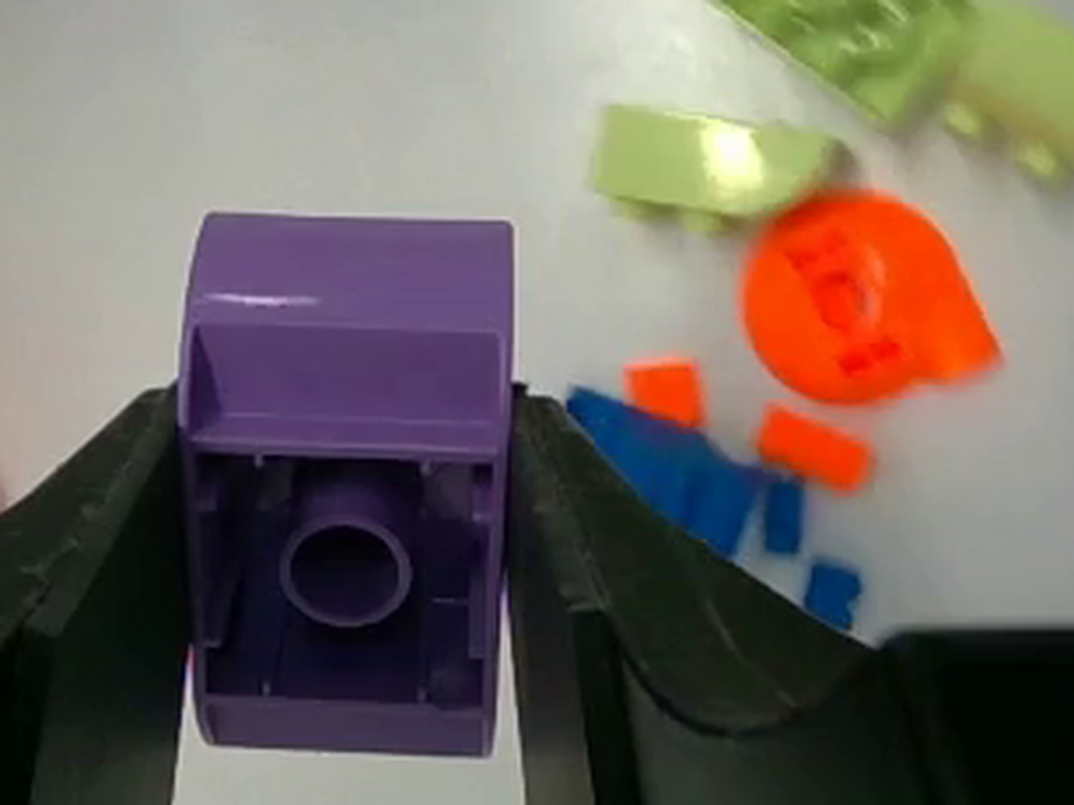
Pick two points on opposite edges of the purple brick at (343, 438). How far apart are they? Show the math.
True span ~ 5.5 cm
Edge pixels: (333, 747), (350, 223)
Span in pixels = sqrt((350 - 333)**2 + (747 - 223)**2) = 524 px
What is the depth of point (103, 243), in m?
0.365
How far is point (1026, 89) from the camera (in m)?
0.250
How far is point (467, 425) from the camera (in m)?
0.131
